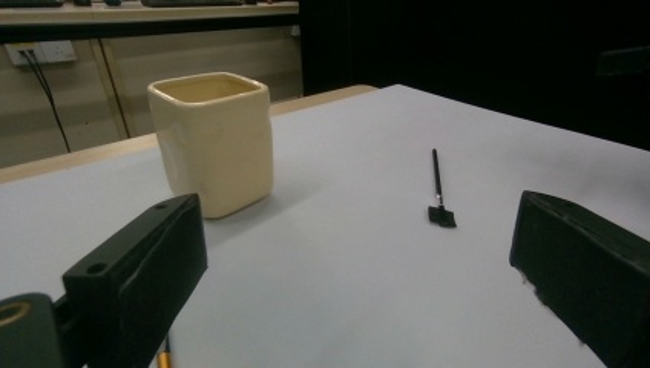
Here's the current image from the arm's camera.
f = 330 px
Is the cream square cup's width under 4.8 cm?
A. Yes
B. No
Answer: B
